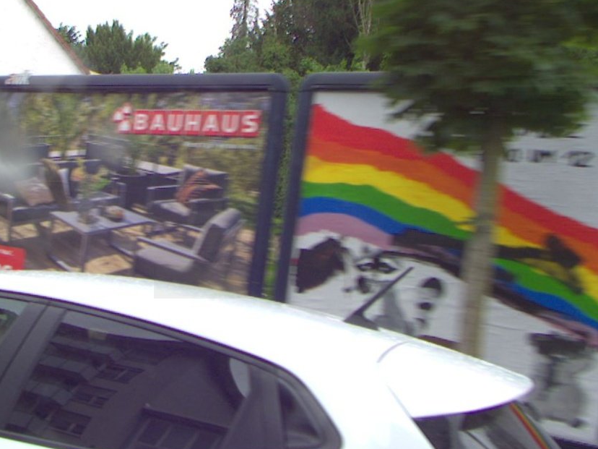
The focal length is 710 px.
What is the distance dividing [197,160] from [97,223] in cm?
131

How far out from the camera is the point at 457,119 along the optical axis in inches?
170

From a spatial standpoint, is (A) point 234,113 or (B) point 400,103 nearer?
(B) point 400,103

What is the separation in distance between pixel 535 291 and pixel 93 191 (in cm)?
428

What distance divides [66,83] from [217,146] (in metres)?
2.00

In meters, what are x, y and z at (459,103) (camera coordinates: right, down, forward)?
(0.85, -0.63, 4.22)

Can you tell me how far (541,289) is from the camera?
600 centimetres

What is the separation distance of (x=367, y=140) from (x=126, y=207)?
2510 millimetres

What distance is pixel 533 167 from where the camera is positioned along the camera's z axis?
6.13 metres

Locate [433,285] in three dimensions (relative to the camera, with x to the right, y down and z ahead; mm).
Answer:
(1068, 496, 6219)

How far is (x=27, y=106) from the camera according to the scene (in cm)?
775

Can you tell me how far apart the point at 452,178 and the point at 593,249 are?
1.14m

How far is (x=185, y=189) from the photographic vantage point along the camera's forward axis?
23.1 ft

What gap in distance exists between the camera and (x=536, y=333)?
235 inches

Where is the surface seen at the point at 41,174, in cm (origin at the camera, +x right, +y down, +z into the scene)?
(-286, -55, 762)

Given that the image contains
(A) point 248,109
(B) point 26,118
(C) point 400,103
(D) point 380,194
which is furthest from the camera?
(B) point 26,118

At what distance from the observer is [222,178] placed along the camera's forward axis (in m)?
6.93

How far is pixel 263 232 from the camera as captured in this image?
667cm

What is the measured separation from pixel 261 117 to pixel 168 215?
1294mm

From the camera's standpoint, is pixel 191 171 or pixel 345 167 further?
pixel 191 171

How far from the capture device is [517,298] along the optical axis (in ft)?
19.8

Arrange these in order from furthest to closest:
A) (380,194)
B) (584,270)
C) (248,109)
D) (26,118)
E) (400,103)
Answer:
1. (26,118)
2. (248,109)
3. (380,194)
4. (584,270)
5. (400,103)

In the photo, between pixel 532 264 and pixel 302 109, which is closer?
pixel 532 264
